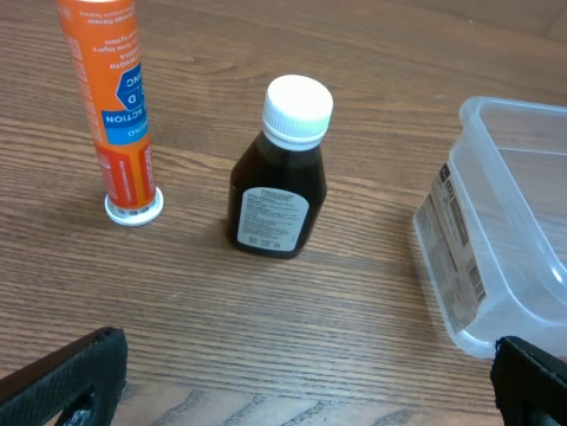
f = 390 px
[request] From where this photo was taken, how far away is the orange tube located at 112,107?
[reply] That's 17.4 centimetres.
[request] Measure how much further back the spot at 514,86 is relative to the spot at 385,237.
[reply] The gap is 17.1 centimetres.
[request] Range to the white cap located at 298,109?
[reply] The white cap located at 298,109 sits about 15.9 centimetres away.
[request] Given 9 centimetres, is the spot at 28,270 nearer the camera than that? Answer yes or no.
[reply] no
